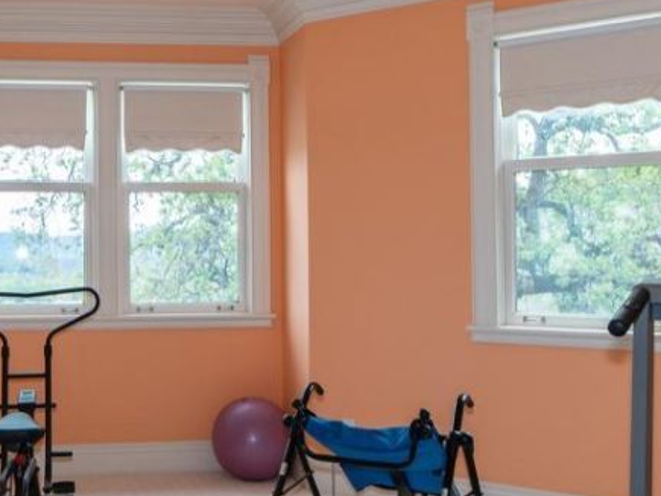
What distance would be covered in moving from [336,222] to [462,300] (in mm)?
769

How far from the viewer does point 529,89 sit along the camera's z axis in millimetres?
4596

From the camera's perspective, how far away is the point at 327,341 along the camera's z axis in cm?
497

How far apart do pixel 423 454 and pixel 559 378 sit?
4.20ft

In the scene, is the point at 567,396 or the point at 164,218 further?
the point at 164,218

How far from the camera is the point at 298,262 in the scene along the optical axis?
204 inches

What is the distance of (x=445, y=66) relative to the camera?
15.5 ft

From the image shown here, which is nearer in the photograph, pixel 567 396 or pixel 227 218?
pixel 567 396

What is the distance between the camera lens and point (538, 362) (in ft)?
14.9

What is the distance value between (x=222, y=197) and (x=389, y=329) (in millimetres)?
1335

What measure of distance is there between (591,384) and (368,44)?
1990mm

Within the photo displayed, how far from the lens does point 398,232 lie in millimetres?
4839

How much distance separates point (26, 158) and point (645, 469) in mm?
3758

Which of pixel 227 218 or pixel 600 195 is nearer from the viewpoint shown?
pixel 600 195

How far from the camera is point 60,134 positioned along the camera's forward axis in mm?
5067

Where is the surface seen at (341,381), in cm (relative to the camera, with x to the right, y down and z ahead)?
(3, 71, 494)

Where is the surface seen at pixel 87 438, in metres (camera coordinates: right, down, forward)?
(-1.42, 1.12, 5.14)

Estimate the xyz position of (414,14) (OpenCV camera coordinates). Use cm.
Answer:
(39, -119, 480)

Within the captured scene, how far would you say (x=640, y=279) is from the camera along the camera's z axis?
446 cm

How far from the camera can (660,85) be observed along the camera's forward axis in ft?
14.3

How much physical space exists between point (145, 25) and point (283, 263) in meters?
1.64
